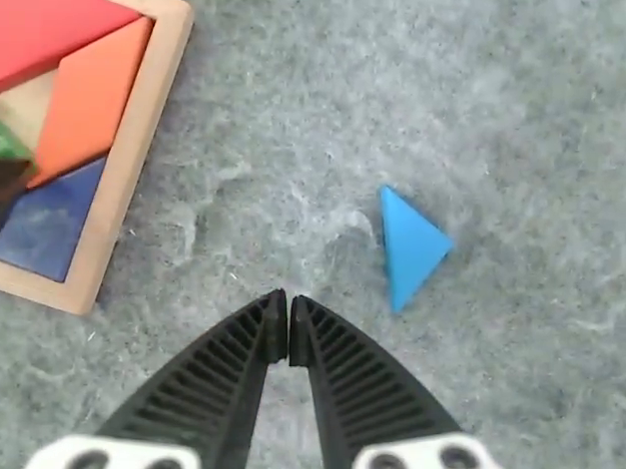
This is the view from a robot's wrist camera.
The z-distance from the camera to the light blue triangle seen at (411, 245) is 6.7 inches.
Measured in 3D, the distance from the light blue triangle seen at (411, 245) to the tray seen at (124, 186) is 4.3 inches.
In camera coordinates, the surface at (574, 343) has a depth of 7.1 inches.
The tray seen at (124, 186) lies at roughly 6.5 inches from the camera.
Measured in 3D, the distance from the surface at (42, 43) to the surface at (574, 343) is 9.1 inches.
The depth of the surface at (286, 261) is 6.9 inches.
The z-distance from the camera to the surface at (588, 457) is 7.1 inches.
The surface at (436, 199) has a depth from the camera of 7.0 inches.
